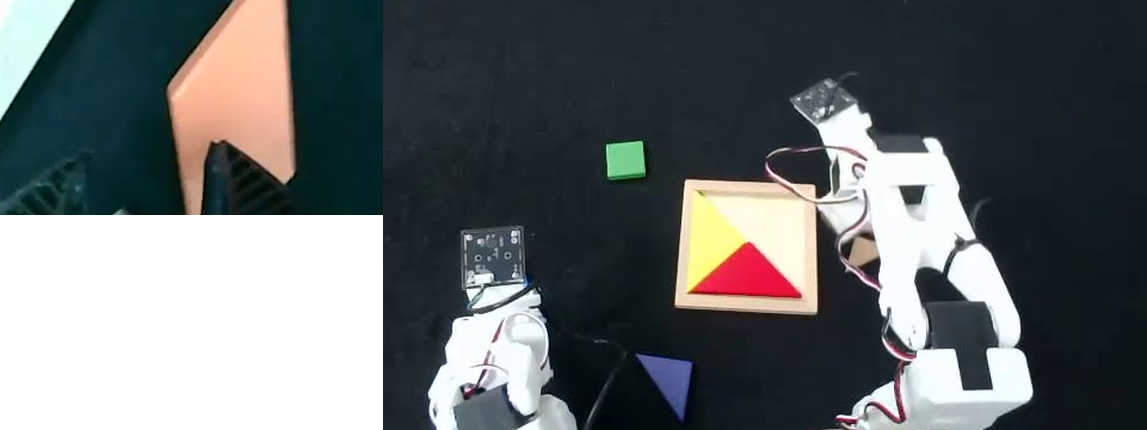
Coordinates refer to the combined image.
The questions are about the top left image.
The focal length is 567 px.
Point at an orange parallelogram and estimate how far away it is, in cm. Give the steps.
Pixel: (238, 106)
Edge pixels: (170, 118), (293, 112)
Size in the image = √((293 - 170)² + (118 - 112)²) = 123 px
Physical size ≈ 2.9 cm
Depth = focal length × physical size / size in the image = 567 × 2.9 / 123 = 13.4 cm
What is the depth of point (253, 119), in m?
0.129
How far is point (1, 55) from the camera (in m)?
0.124
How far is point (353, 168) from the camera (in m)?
0.140
